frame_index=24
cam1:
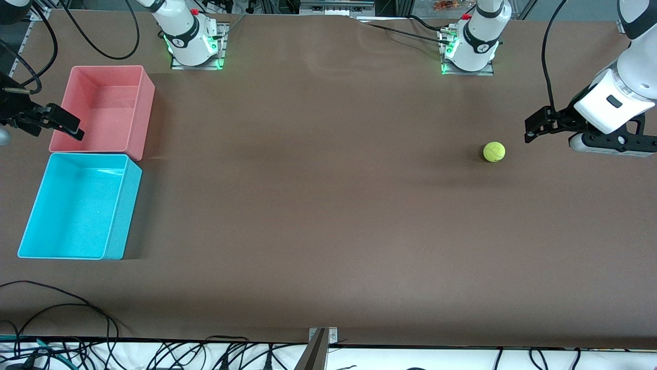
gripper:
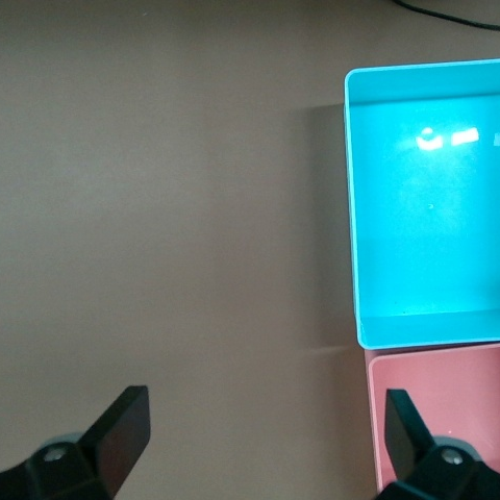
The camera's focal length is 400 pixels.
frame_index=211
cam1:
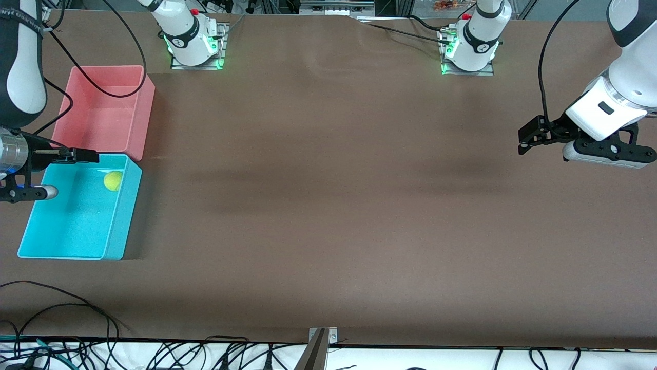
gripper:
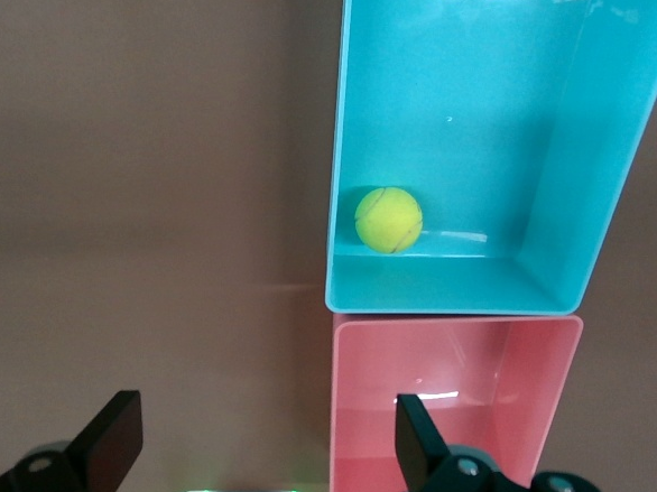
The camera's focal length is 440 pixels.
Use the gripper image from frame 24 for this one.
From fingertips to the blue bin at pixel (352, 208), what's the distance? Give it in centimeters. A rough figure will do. approx. 33 cm
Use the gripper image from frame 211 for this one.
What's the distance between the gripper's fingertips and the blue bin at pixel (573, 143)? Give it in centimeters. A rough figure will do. approx. 39 cm
